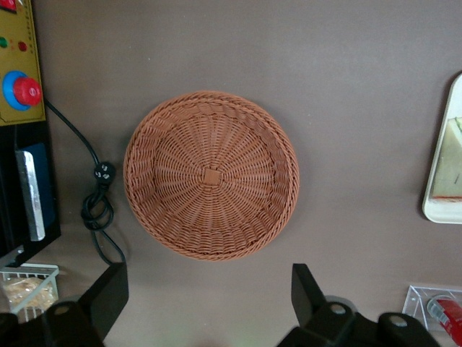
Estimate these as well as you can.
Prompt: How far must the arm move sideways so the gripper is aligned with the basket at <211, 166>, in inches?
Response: Roughly 1.0 in left.

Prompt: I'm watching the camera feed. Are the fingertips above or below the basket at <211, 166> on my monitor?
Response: In the camera image, the fingertips are below the basket at <211, 166>.

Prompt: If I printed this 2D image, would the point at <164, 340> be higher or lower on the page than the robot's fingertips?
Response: In the 2D image, the point at <164, 340> appears lower than the robot's fingertips.

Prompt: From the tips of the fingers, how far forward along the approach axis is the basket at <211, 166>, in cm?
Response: It's 34.2 cm.

